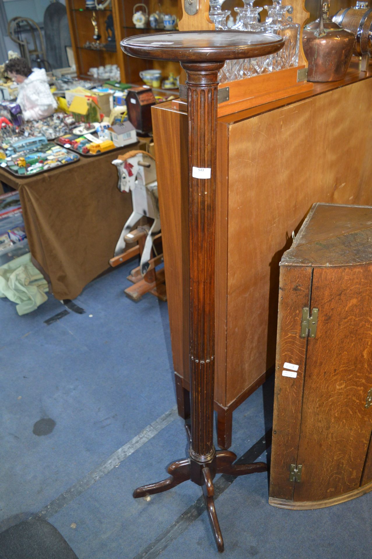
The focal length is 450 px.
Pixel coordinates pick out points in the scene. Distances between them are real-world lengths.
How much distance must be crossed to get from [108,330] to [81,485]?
100 cm

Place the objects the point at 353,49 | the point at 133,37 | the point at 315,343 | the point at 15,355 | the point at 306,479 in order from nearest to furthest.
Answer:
1. the point at 133,37
2. the point at 315,343
3. the point at 306,479
4. the point at 353,49
5. the point at 15,355

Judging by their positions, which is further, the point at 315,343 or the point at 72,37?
the point at 72,37

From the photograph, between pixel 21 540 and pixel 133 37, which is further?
pixel 21 540

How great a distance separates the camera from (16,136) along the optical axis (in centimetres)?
323

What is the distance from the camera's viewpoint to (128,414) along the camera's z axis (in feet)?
7.04

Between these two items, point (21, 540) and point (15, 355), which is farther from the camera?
point (15, 355)

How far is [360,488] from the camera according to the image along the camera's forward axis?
1731 mm

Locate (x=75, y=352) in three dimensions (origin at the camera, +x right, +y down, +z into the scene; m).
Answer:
(-0.62, 0.41, 2.52)

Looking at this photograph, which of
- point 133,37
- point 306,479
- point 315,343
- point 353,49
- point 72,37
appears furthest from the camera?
point 72,37

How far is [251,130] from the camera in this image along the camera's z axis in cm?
135

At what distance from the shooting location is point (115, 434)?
204cm

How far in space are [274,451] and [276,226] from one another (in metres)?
0.81

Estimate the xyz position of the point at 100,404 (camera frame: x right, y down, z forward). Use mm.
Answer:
(-422, 618, 2199)

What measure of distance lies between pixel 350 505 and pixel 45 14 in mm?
6081

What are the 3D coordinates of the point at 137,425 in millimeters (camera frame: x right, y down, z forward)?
(-228, 684, 2090)

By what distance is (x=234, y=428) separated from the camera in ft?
6.80

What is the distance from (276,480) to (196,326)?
2.36 feet

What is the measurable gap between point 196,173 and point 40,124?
2.70 m

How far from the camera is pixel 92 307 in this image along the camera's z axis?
113 inches

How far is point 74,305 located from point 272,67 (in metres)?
1.91

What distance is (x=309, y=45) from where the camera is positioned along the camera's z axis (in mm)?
1794

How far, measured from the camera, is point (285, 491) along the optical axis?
168cm
